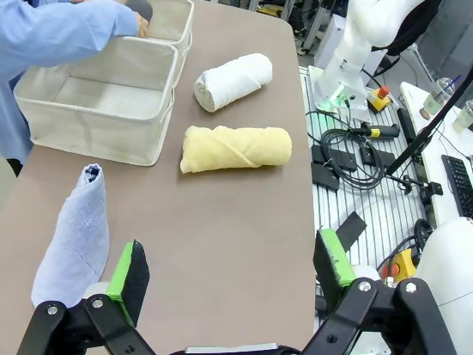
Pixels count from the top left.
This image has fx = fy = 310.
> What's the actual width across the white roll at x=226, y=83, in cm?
8.5 cm
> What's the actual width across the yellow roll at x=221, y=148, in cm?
7.3 cm
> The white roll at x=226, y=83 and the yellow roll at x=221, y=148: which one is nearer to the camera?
The yellow roll
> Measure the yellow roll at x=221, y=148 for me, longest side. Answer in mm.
216 mm
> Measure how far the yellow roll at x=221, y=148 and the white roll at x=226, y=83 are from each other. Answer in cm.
18.2 cm
